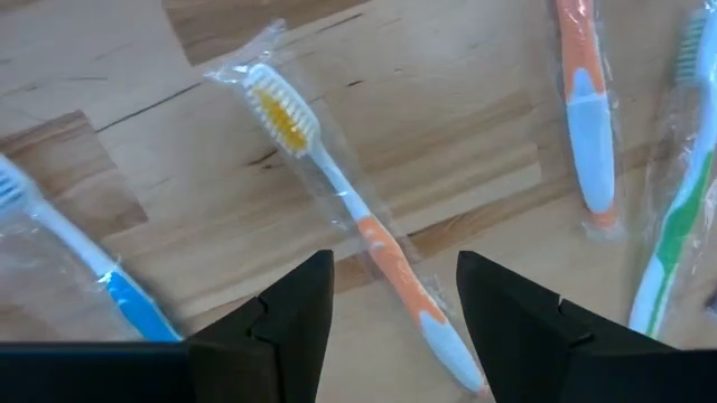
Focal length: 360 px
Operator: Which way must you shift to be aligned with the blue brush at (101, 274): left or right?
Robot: left
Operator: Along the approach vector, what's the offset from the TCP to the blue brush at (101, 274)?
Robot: approx. 2.8 centimeters
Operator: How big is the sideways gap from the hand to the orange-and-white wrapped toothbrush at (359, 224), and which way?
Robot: 1.1 centimeters left
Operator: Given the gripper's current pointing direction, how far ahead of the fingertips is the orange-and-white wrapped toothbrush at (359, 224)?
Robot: approx. 4.8 centimeters
